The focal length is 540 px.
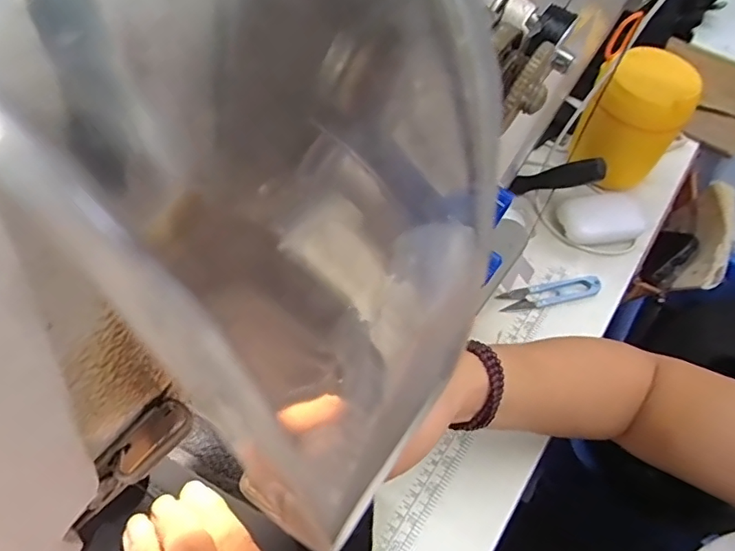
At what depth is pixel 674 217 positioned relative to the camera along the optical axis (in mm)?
642

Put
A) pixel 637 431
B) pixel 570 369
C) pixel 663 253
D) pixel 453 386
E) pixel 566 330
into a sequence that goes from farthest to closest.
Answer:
pixel 663 253, pixel 566 330, pixel 637 431, pixel 570 369, pixel 453 386

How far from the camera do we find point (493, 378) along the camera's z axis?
285 millimetres

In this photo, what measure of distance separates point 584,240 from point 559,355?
0.240m

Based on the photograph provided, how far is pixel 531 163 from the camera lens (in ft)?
2.008

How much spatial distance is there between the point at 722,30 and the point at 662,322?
1.414 feet

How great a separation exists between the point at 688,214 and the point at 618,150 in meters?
0.153

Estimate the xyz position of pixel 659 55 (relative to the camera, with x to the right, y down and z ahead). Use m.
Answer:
(0.279, -0.210, 0.518)

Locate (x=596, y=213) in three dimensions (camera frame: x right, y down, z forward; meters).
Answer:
(0.231, -0.063, 0.548)

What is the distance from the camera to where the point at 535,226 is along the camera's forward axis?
1.860 feet

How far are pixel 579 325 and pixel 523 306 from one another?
55mm

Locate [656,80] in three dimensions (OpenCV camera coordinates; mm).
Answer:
(281, -189, 526)

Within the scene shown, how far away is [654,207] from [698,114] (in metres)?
0.173

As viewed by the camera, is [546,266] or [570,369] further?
[546,266]

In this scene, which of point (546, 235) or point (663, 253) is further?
point (663, 253)

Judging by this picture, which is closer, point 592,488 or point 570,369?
point 570,369

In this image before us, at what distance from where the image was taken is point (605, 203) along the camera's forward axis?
0.553 metres

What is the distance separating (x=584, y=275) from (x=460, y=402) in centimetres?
30.9

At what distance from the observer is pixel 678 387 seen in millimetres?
361

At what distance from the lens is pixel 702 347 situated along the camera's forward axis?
0.579 m

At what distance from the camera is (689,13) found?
0.649m

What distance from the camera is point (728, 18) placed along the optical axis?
28.40 inches

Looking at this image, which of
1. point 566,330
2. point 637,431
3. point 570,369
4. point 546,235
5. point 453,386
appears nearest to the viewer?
point 453,386
